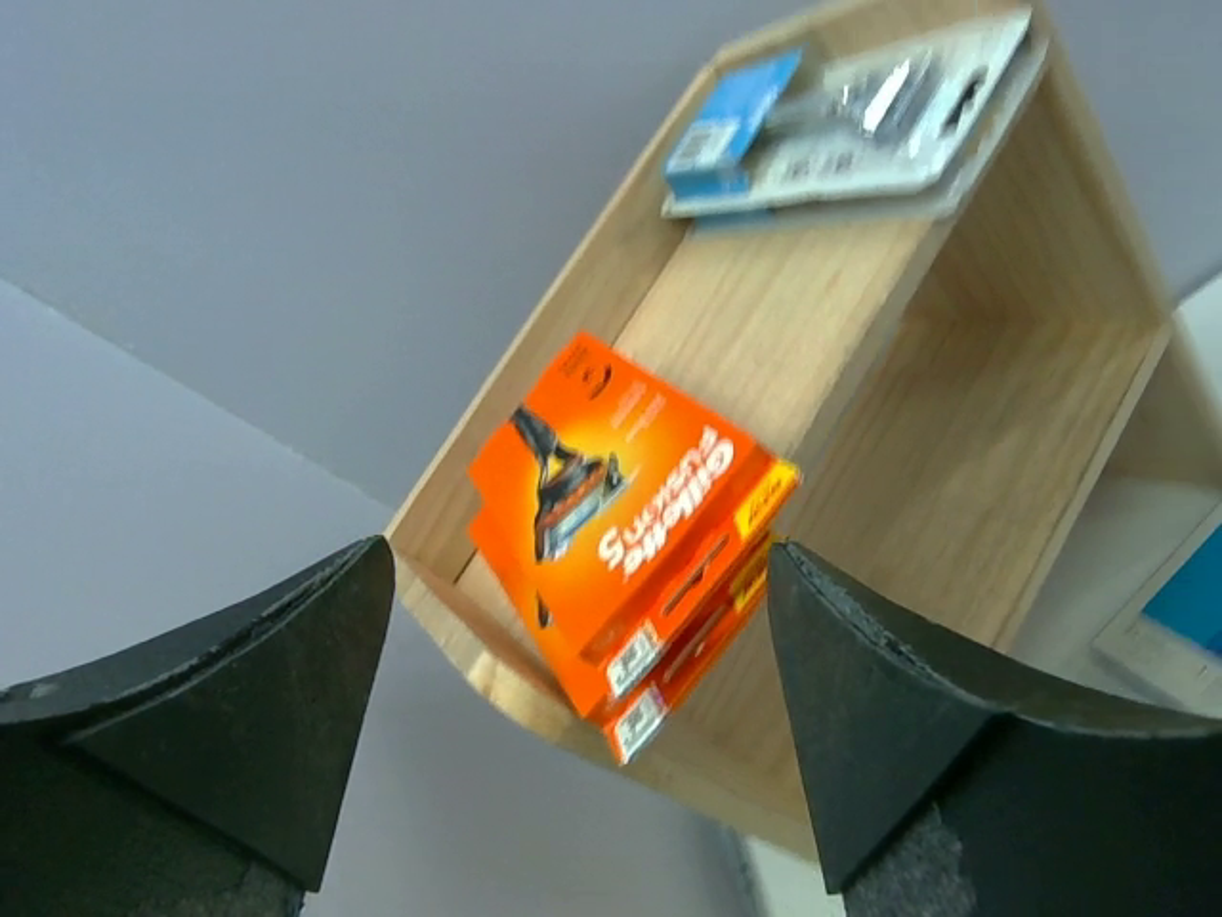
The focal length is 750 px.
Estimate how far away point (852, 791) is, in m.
0.098
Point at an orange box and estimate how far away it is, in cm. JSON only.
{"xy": [625, 497], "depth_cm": 29.7}
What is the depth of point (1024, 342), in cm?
53.1
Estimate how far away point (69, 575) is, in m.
0.458
